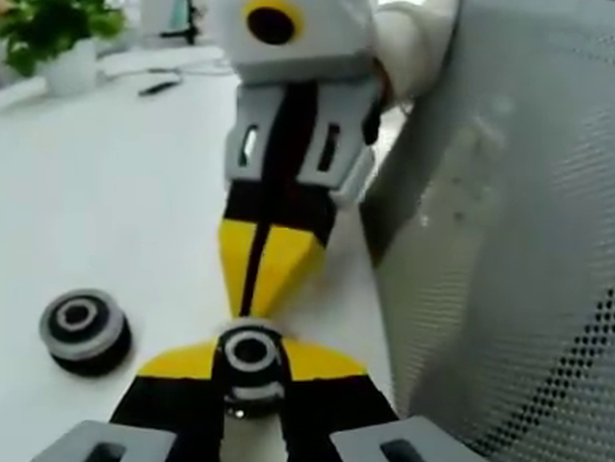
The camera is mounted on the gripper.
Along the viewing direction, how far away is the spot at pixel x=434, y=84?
223 millimeters
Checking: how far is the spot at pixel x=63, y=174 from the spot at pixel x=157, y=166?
105 millimeters
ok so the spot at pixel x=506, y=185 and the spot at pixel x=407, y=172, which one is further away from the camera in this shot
the spot at pixel x=407, y=172
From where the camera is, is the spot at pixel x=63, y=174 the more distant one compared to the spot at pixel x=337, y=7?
yes
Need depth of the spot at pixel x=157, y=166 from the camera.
305 millimeters
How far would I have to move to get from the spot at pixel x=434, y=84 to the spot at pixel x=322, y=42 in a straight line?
123 millimeters
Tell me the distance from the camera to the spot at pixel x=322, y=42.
140 millimeters
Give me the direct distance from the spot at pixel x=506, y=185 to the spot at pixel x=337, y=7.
118 millimeters
